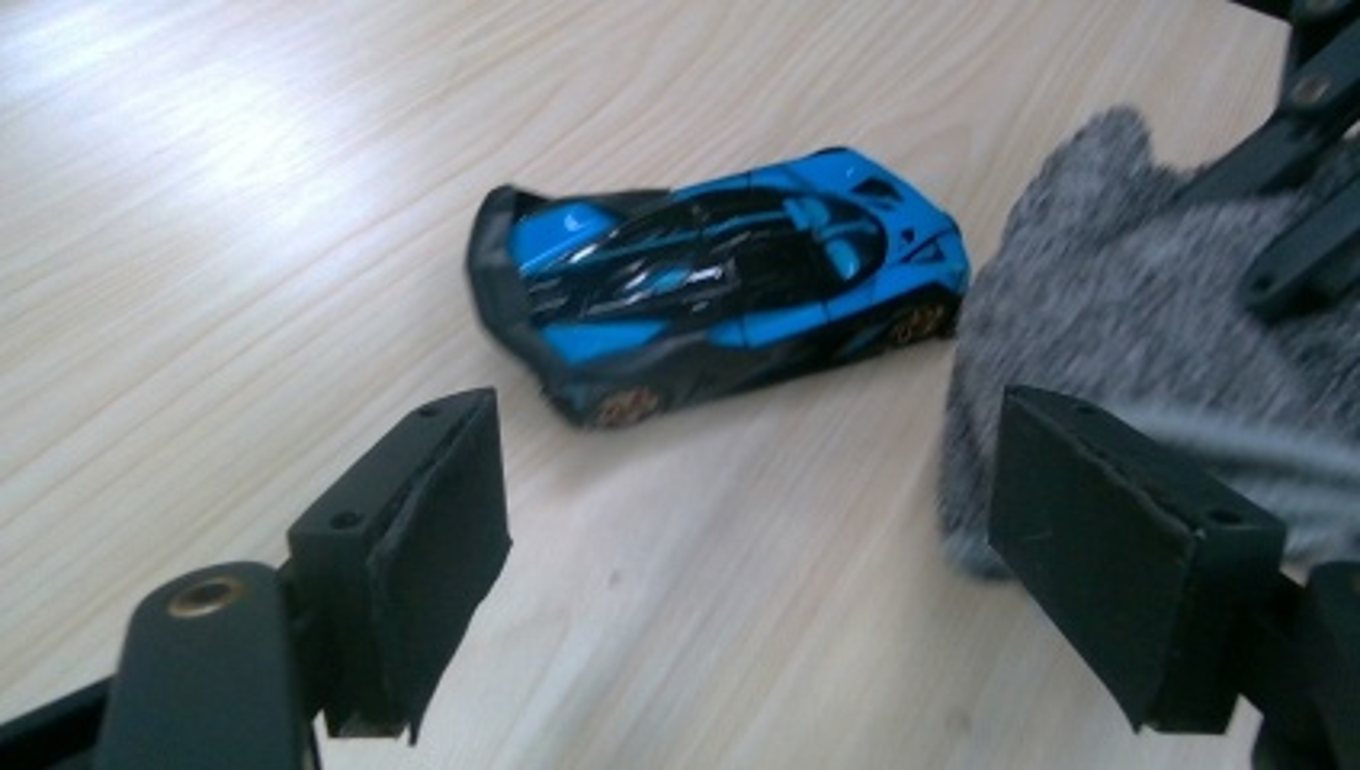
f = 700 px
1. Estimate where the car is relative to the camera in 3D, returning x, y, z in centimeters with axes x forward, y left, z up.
[18.1, 0.2, 2.3]
